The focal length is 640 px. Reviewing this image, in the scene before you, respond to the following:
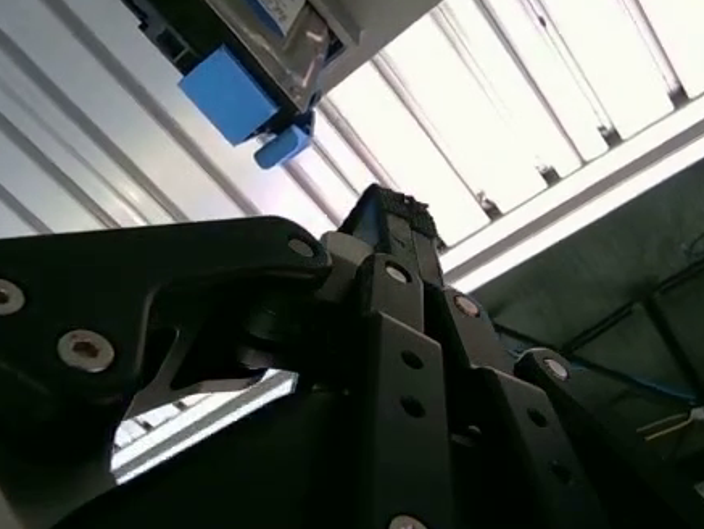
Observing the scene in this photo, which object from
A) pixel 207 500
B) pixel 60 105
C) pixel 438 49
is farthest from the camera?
pixel 60 105

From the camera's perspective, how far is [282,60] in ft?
0.707

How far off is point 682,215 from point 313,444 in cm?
140.2

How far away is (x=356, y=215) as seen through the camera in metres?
0.167

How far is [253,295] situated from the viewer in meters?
0.105

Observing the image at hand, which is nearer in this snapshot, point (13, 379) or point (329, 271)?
point (13, 379)

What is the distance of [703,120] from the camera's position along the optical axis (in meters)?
0.357

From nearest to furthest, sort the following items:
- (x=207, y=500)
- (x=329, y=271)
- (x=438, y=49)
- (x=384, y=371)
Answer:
(x=207, y=500), (x=384, y=371), (x=329, y=271), (x=438, y=49)

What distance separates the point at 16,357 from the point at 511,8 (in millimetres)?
324

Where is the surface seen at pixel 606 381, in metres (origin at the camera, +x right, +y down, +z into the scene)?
(0.597, 0.274, 1.498)

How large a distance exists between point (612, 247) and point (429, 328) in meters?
1.334

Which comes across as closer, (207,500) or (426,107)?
(207,500)

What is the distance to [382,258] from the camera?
0.126 m

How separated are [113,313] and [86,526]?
29 millimetres

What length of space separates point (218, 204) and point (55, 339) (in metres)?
0.336

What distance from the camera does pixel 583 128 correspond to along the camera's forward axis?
36.5 cm

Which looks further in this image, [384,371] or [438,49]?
[438,49]

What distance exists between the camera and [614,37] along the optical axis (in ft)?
1.107

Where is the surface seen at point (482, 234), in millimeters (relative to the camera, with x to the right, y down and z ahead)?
(82, -19, 403)

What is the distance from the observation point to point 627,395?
1524mm

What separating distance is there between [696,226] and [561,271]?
0.931 feet

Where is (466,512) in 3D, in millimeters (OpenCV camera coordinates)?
(15, 32, 81)

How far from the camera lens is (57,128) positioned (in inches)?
14.92
